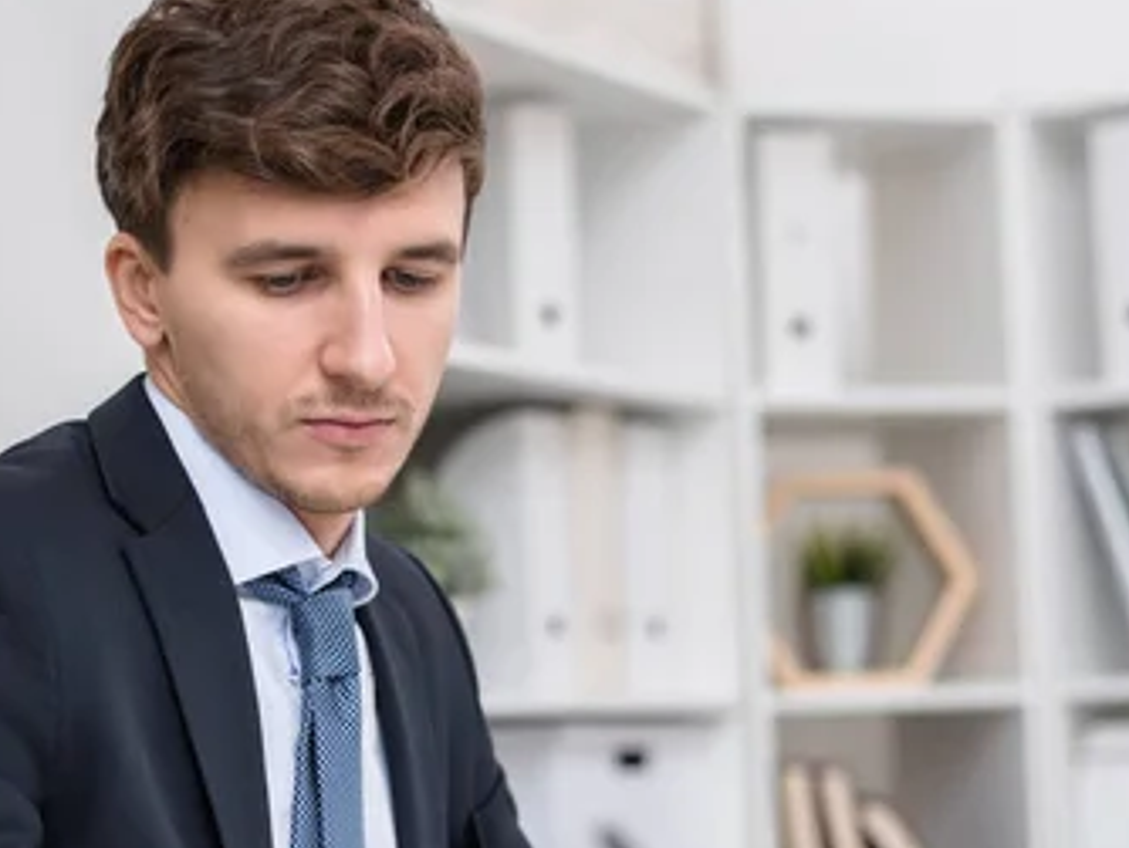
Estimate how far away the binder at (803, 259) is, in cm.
354.1
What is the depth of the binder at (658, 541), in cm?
339.6
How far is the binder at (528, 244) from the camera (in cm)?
324.6
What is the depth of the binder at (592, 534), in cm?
330.9
